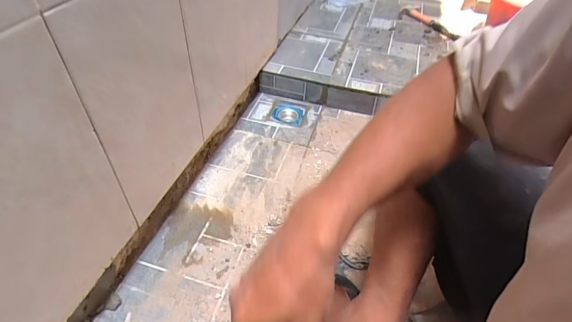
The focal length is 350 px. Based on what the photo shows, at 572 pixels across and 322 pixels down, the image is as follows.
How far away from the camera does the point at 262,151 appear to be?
93.9 centimetres

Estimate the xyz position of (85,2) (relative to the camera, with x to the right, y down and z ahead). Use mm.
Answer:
(-242, -191, 418)

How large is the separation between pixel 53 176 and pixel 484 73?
49.2 centimetres

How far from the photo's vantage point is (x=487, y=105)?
0.31 m

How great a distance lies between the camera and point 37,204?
426 mm

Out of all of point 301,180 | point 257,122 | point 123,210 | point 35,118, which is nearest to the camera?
point 35,118

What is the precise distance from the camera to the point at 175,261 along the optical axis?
0.70m

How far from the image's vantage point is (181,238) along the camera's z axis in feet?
2.41

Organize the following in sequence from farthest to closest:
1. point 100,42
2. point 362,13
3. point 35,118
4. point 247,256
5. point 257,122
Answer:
point 362,13
point 257,122
point 247,256
point 100,42
point 35,118

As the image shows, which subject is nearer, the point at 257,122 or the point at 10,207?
the point at 10,207

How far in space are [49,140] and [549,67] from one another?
50.1cm

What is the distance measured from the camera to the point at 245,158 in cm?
91.9

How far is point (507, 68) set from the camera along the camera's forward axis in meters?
0.28

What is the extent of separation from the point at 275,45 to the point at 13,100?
2.998 ft

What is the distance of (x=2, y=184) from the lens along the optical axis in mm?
376

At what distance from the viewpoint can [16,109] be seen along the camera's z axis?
1.179ft

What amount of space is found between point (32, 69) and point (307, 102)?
2.680 feet

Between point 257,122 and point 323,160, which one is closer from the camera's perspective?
point 323,160

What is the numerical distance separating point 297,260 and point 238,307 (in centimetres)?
6.9

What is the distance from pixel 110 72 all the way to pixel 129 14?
88mm

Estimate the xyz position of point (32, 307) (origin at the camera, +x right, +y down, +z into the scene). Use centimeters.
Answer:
(-33.8, 19.6, 46.3)

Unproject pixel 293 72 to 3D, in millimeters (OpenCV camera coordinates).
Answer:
(23, -277, 1078)

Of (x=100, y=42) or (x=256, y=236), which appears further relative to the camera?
(x=256, y=236)
